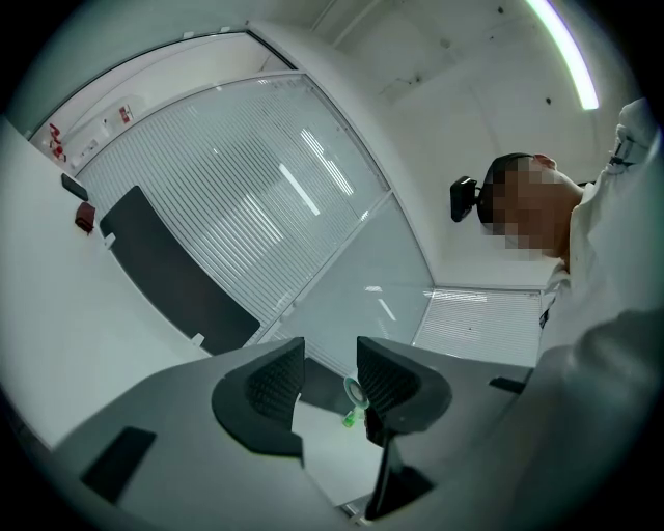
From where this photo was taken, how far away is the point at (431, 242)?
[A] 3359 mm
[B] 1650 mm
B
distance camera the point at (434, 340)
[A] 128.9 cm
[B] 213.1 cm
A
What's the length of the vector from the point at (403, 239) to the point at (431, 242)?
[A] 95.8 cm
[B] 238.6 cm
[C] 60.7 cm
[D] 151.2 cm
C
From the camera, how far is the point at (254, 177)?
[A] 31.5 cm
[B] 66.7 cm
B
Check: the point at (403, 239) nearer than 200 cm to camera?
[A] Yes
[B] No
A
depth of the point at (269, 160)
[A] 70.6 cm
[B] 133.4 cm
A
